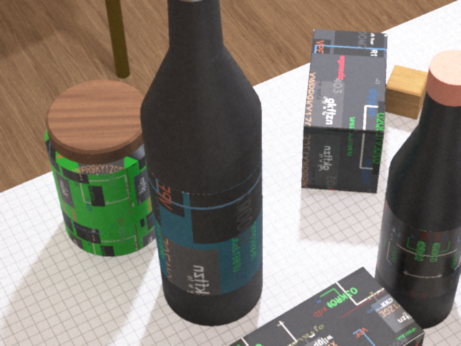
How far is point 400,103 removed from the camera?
2.871ft

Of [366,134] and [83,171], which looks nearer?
[83,171]

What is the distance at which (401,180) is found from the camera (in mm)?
646

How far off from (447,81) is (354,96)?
0.720 feet

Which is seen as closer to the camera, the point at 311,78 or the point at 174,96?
the point at 174,96

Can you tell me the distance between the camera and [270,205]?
0.825 m

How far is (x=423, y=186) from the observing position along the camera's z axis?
636mm

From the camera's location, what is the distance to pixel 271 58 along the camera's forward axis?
2.037 m

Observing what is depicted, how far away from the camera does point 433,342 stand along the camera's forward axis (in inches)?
29.00

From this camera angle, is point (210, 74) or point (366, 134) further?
point (366, 134)

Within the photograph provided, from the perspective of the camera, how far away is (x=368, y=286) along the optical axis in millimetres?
675

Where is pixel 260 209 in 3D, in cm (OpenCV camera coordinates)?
(2.0, 2.5, 69.1)

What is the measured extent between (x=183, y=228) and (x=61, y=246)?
17.0cm

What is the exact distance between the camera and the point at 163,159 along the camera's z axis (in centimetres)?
62.5

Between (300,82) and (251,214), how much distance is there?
269mm

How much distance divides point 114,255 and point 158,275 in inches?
1.50

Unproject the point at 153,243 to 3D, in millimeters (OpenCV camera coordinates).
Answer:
(-61, 55, 803)
